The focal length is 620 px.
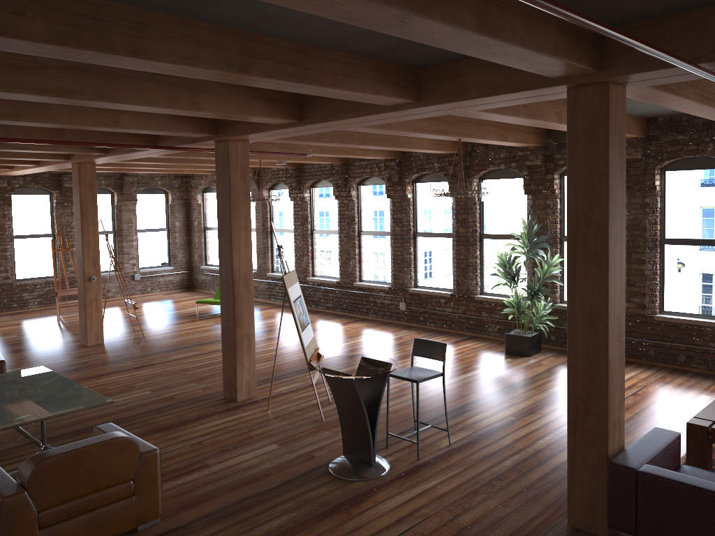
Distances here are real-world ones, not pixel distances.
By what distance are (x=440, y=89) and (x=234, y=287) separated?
3.63 meters

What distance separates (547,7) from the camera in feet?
7.29

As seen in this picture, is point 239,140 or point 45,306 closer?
point 239,140

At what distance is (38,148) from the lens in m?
8.41

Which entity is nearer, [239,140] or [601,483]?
[601,483]

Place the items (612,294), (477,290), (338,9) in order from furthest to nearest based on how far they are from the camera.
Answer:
(477,290) → (612,294) → (338,9)

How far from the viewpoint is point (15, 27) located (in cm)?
286

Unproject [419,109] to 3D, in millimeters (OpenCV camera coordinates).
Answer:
(505, -1065, 5059)

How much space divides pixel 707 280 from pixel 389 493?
5.63m

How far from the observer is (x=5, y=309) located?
1388 cm

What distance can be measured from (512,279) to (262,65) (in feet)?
20.5

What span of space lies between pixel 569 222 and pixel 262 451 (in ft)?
11.6

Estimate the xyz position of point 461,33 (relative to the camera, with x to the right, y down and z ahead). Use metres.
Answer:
(0.49, -0.98, 2.93)

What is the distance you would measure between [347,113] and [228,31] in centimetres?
200

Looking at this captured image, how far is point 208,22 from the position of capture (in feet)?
11.7

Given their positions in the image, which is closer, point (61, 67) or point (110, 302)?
point (61, 67)

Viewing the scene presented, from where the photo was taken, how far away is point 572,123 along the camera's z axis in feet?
13.8

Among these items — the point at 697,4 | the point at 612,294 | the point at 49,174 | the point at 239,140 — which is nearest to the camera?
the point at 697,4

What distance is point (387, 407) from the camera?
5825mm

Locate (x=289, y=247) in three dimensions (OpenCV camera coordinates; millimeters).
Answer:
(-1576, 185, 14318)

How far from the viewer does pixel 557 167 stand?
9.35m

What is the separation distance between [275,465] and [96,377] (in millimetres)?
4109

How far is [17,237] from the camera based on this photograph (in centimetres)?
1416
